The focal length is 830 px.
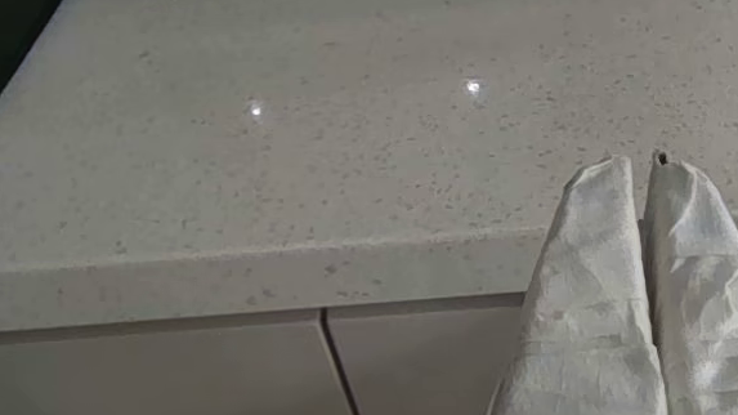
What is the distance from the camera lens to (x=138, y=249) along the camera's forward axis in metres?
0.371

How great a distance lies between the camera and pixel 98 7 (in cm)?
53.7

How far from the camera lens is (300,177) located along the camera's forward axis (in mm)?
388

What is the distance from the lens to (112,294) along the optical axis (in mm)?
372

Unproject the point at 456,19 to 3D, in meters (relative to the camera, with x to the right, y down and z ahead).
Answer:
(0.049, -0.104, 0.466)

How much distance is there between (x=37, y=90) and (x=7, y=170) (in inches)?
2.59

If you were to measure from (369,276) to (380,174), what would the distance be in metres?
0.050

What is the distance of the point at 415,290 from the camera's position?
358 mm

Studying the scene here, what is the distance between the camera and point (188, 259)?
35.6cm

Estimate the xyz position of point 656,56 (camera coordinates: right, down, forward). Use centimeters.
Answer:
(14.6, -7.9, 40.9)

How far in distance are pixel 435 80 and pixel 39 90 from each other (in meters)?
0.208

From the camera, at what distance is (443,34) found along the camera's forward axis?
0.457 metres

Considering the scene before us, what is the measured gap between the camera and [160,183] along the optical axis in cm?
40.3

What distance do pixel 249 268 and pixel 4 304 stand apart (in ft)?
0.345

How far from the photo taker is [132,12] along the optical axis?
52.8 cm

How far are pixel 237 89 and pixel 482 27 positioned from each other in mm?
132

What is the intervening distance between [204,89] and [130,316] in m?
0.131

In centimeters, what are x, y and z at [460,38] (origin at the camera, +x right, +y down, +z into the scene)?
(5.0, -9.2, 45.2)
